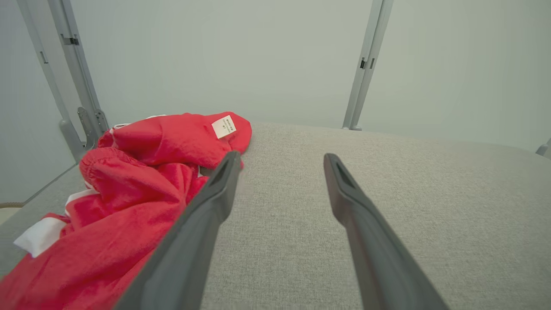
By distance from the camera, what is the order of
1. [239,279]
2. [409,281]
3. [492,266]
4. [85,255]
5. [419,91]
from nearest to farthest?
[409,281], [85,255], [239,279], [492,266], [419,91]

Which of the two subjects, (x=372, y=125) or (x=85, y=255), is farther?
(x=372, y=125)

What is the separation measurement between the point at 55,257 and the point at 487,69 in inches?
44.21

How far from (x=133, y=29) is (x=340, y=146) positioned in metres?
0.72

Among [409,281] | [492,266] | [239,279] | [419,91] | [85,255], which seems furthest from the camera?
[419,91]

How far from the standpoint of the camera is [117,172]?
176 millimetres

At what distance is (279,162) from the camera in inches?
13.13

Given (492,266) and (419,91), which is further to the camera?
(419,91)

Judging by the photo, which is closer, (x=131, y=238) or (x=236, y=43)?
(x=131, y=238)

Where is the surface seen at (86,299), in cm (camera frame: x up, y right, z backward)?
(-9.9, -12.2, -12.6)

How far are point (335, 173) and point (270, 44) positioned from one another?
67.1 centimetres

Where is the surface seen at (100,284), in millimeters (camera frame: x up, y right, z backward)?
(-94, -119, -136)

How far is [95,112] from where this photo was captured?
764 mm

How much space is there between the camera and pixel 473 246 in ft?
0.74

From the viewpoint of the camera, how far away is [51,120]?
0.60 meters

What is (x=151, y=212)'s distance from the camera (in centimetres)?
17.0

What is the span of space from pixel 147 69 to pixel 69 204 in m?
0.66

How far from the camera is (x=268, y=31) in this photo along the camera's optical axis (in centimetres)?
64.6

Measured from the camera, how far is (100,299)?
0.13m

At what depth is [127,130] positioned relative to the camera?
8.89 inches

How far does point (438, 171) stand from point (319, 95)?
47.1 centimetres

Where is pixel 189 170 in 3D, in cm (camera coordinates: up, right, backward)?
(-2.6, -10.0, -24.4)

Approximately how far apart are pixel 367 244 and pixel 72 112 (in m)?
0.97
